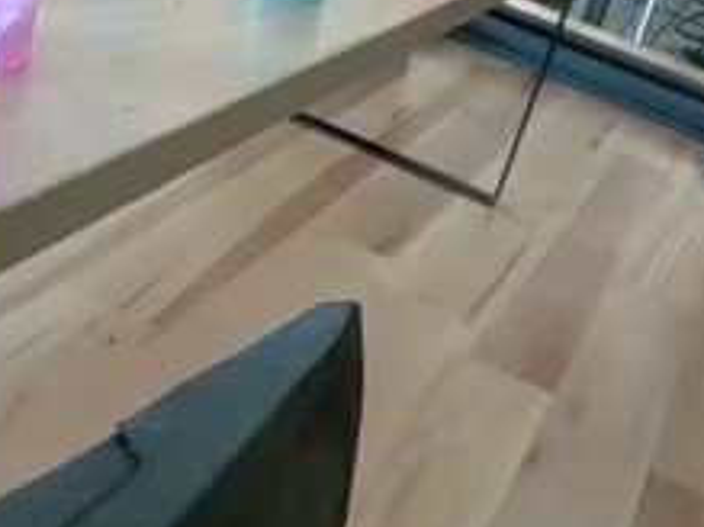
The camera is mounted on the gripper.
Query: What's the camera depth reading for the surface at (200, 355)? Tell me briefly.
Result: 38.0 centimetres or so.
Query: What's the camera depth reading for the surface at (245, 94)? Tell me briefly.
Result: 21.1 centimetres or so.
Query: What's the camera depth reading for the surface at (615, 506)? Tell me briefly.
Result: 35.9 centimetres or so.
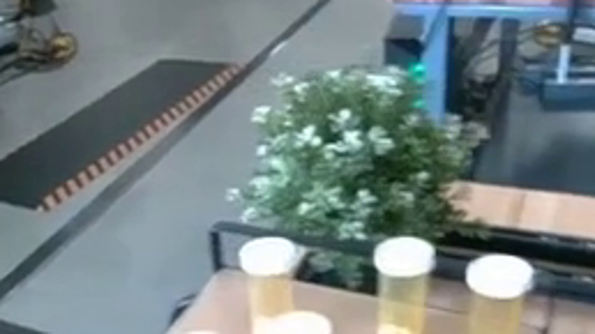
Query: What's the camera depth reading for the surface at (33, 316)? Tell me briefly.
Result: 202.6 centimetres or so.
Query: What's the camera depth reading for the surface at (257, 199)? Tell me briefly.
Result: 60.8 centimetres or so.
Query: What's the camera depth reading for the surface at (134, 286)? Tell me briefly.
Result: 213.4 centimetres or so.
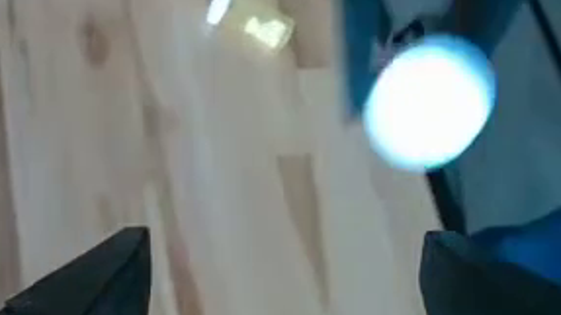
Query: What's the camera depth reading for the surface at (425, 128)? Tell me briefly.
Result: 16.1 centimetres or so.
Query: What's the camera depth reading for the surface at (141, 198)? Tell me briefly.
Result: 40.2 centimetres or so.
Query: What's the camera depth reading for the surface at (294, 255)? Tell me briefly.
Result: 43.9 centimetres or so.
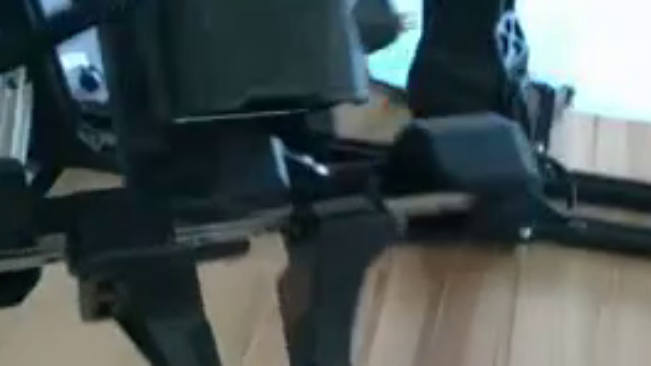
Query: What's the camera depth reading for the surface at (577, 119)? Tell me briefly.
Result: 76.3 centimetres or so.
Query: What's the camera depth reading for the surface at (16, 114)? Tell me briefly.
Result: 67.9 centimetres or so.
Query: What's the camera depth reading for the surface at (474, 243)? Tell me briefly.
Result: 65.1 centimetres or so.
